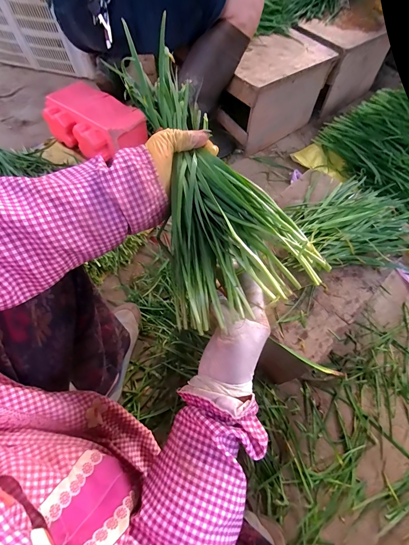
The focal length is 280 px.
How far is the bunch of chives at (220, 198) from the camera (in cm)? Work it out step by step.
Opposite edges: (122, 19), (252, 314)
True size ~ 35.8 cm
Apparent size = sqrt((252 - 122)**2 + (314 - 19)**2) = 322 px
Distance = focal length * true size / apparent size = 280 * 35.8 / 322 = 31.1 cm
